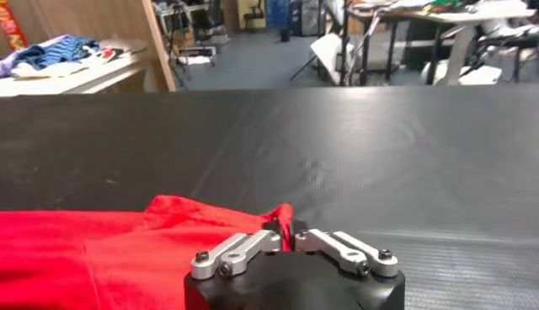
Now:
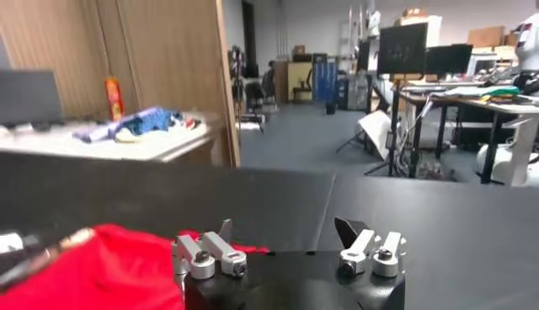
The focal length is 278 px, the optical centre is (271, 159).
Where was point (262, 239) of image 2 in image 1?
[161, 158]
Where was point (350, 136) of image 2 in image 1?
[304, 62]
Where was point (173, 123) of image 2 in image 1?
[87, 53]
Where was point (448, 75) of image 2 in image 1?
out of view
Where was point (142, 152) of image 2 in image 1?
[47, 87]
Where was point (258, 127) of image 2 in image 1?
[208, 61]
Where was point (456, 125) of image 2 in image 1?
[405, 44]
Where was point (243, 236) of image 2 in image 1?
[142, 157]
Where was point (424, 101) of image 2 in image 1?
[371, 17]
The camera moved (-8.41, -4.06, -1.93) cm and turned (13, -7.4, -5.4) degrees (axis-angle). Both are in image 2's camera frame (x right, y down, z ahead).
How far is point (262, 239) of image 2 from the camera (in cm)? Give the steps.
Same point in image 1: (161, 158)
Lens distortion: small
With the camera's turn undone = (161, 158) rotated by (-13, 7.4, 5.4) degrees = (197, 212)
Disparity in x = 197 - 262 = -65 px
Pixels from centre = 197 - 271 = -74 px
Depth = (focal length * move right - pixels from centre * move ahead) / disparity = (278 * (-8.41) - (-74) * (-1.93)) / (-65) = (-2337.98 - 142.82) / (-65) = -2480.8 / (-65) = 38.2 cm
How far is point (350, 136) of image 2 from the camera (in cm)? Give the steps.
Same point in image 1: (304, 62)
Lens distortion: small
With the camera's turn undone = (304, 62) rotated by (-13, 7.4, 5.4) degrees = (345, 132)
Disparity in x = 345 - 350 = -5 px, too small to triangulate
Estimated depth ≈ 410.4 cm
